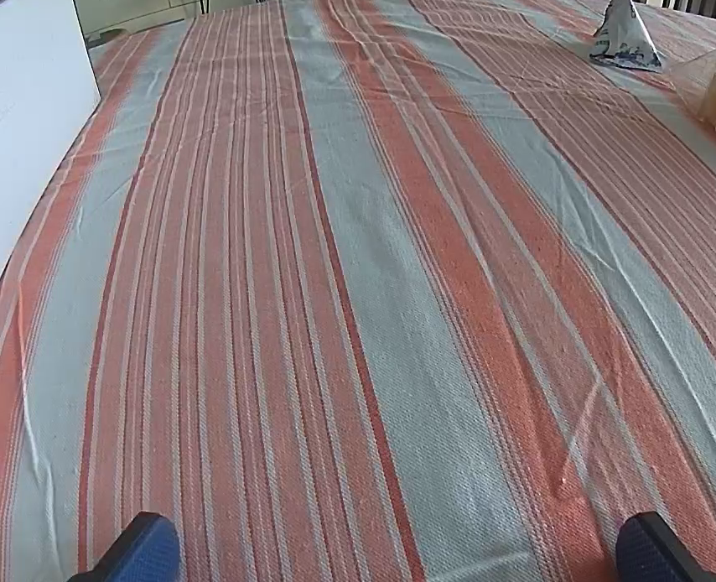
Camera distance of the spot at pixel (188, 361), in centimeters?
approximately 14.5 centimeters
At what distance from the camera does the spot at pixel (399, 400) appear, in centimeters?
approximately 13.1 centimeters
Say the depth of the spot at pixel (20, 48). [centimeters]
approximately 19.5 centimeters
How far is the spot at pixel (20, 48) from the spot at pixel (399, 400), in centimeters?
approximately 24.3 centimeters
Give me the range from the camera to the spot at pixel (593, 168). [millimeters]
approximately 208 millimeters
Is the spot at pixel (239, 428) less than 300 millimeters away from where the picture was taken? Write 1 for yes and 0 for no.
1
